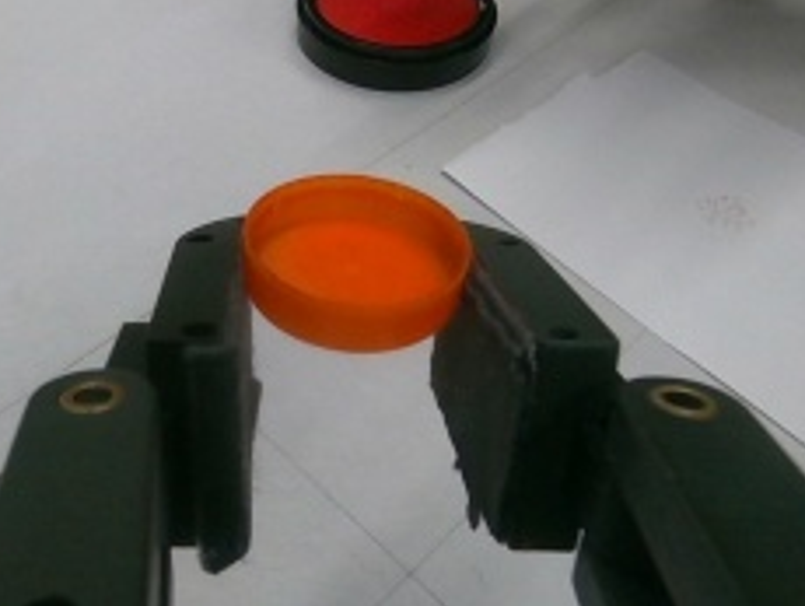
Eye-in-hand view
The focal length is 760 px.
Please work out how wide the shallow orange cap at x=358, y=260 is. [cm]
roughly 3.1 cm

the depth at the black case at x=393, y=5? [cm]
roughly 26.0 cm

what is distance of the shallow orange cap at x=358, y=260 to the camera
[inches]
roughly 4.3 in

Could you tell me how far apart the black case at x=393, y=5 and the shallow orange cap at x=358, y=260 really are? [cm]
roughly 18.7 cm

